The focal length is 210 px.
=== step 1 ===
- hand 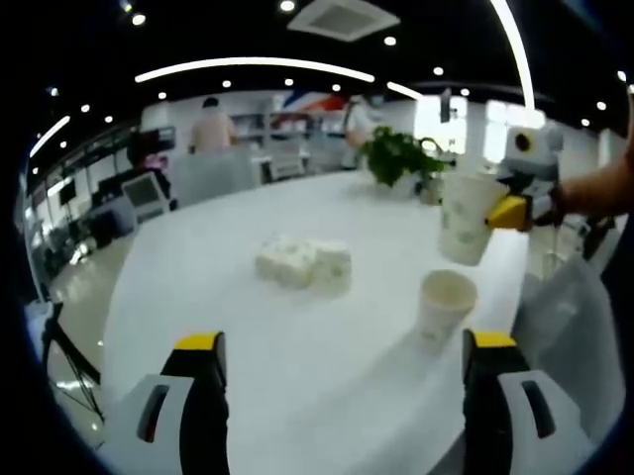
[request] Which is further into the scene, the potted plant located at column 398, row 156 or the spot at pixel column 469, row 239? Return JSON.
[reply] {"answer": "potted plant located at column 398, row 156"}
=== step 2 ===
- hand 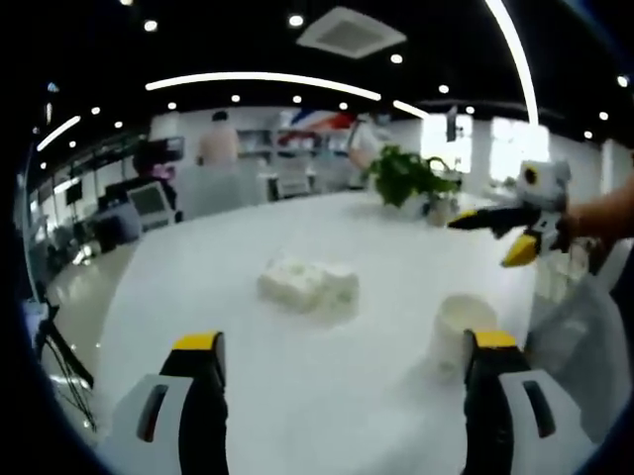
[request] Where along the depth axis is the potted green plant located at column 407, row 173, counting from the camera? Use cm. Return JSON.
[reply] {"answer_cm": 71}
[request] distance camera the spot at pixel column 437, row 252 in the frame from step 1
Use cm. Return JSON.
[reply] {"answer_cm": 47}
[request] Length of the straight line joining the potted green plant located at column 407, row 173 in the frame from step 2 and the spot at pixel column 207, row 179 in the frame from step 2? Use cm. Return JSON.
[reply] {"answer_cm": 94}
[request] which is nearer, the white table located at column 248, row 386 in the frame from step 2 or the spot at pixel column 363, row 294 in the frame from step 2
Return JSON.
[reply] {"answer": "white table located at column 248, row 386 in the frame from step 2"}
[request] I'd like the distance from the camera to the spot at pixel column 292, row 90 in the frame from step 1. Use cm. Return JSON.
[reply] {"answer_cm": 451}
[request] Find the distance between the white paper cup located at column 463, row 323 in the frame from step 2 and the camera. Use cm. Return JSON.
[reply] {"answer_cm": 19}
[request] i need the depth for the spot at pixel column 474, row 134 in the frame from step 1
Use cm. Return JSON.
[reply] {"answer_cm": 402}
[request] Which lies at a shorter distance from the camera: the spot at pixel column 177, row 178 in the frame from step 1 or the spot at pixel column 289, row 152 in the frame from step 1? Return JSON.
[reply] {"answer": "spot at pixel column 177, row 178 in the frame from step 1"}
